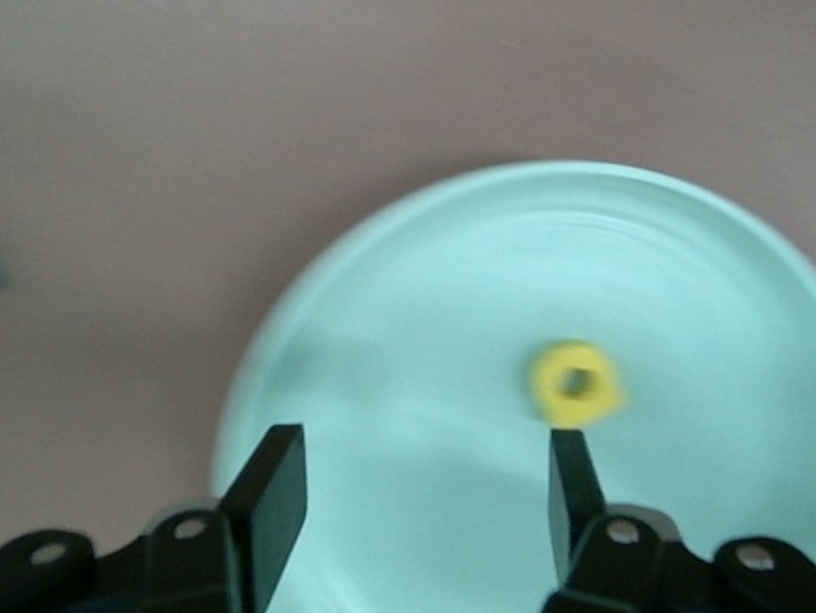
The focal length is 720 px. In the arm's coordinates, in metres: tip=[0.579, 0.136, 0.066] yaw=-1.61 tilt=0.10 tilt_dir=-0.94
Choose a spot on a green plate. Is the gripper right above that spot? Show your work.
Green plate: at (401, 345)
Going straight down, the gripper lands at: (425, 381)
Error right in the picture ~ -0.008 m
Error up in the picture ~ 0.013 m
Picture right, in the arm's axes = (cos(yaw), sin(yaw)) = (cos(-1.61), sin(-1.61)) = (-0.039, -0.999)
Picture up, in the arm's axes = (-sin(yaw), cos(yaw)) = (0.999, -0.039)
Move = error right * picture right + error up * picture up = -0.008 * (-0.039, -0.999) + 0.013 * (0.999, -0.039) = (0.013, 0.007) m
Goal = tip + move = (0.579, 0.136) + (0.013, 0.007) = (0.592, 0.143) m
Distance to move = sqrt(0.013**2 + 0.007**2) = 0.015 m
Lined up (within 0.02 m)? 0.015 < 0.02, so yes
